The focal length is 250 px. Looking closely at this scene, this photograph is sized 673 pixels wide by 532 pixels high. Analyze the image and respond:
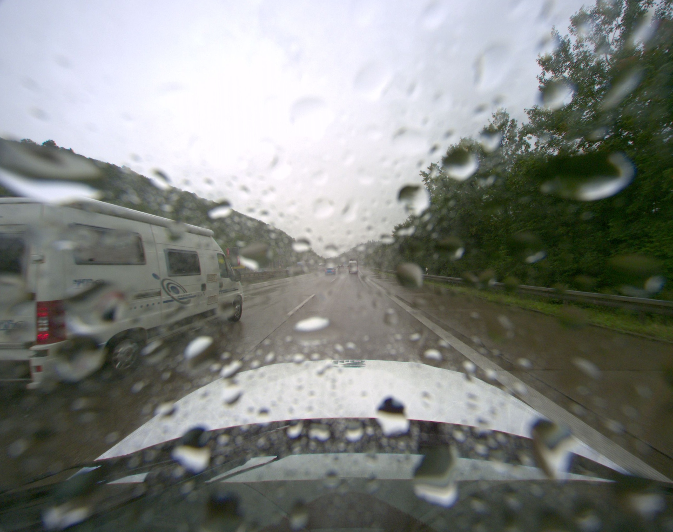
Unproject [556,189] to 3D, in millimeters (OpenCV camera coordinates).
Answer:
(10252, -3511, 12010)

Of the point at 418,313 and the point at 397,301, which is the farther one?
the point at 397,301

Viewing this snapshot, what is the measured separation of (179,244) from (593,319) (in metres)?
9.50

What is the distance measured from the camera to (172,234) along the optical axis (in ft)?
15.6

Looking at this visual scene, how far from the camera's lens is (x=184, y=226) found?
16.3ft

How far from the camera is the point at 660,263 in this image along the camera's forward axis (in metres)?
7.86

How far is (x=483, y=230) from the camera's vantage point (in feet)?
65.9

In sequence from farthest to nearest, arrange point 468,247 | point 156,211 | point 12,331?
point 468,247, point 156,211, point 12,331

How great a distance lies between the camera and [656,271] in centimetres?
785

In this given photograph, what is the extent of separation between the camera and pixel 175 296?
4.60 metres

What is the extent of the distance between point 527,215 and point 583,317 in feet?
31.2

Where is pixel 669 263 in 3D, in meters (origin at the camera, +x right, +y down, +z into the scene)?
(10.04, -0.05, 7.70)

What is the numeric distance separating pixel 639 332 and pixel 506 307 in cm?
403

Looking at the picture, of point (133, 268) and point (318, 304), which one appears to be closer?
point (133, 268)

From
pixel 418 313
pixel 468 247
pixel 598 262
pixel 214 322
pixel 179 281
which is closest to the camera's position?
pixel 179 281

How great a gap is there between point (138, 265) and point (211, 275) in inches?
73.8

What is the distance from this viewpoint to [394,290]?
49.1ft

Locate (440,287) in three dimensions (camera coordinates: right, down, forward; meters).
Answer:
(6.29, 1.46, 16.01)

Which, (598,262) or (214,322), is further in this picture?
(598,262)

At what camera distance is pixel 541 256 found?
44.6ft

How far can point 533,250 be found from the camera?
14880 mm

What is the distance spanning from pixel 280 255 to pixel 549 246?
3859cm

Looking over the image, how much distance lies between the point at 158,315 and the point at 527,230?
16.9 metres
